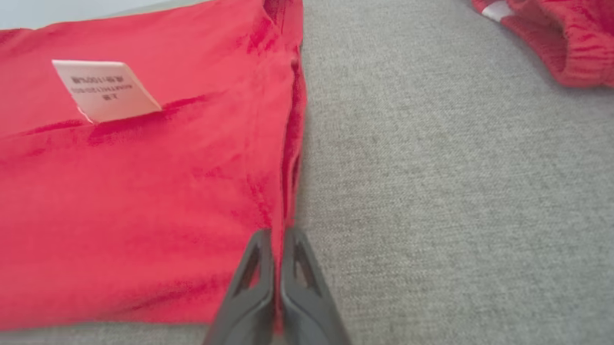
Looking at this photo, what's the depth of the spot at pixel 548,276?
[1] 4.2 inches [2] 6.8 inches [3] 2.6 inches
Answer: [1] 4.2 inches
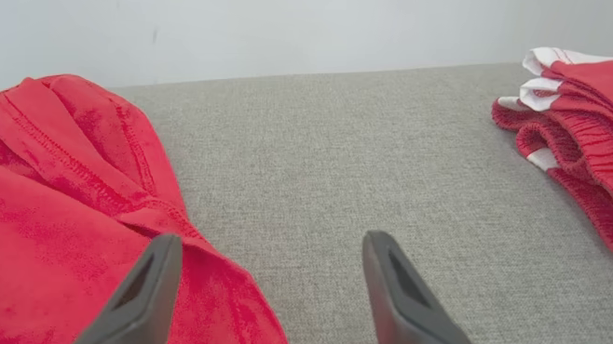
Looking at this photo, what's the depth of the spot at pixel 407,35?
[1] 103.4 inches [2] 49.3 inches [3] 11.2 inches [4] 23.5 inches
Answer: [4] 23.5 inches
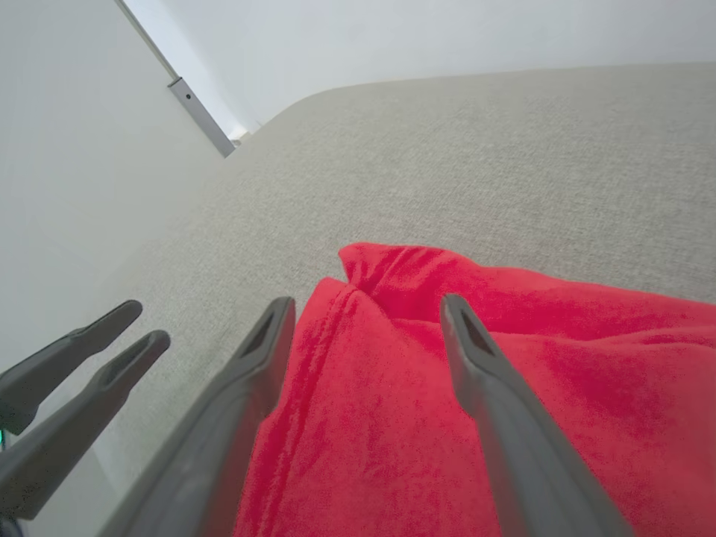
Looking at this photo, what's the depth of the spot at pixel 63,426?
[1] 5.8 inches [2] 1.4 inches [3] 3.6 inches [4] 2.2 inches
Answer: [1] 5.8 inches
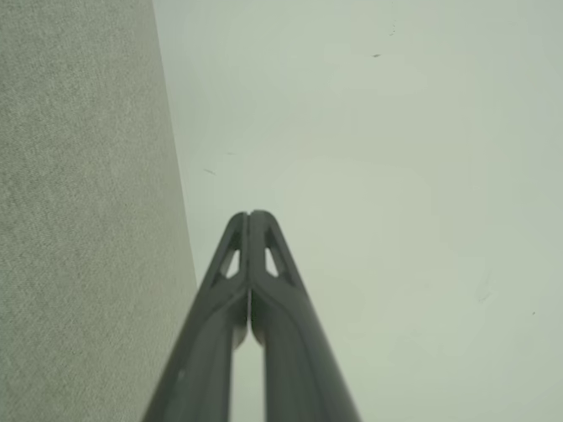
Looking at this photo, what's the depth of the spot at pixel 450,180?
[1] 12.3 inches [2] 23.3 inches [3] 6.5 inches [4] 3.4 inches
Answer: [2] 23.3 inches
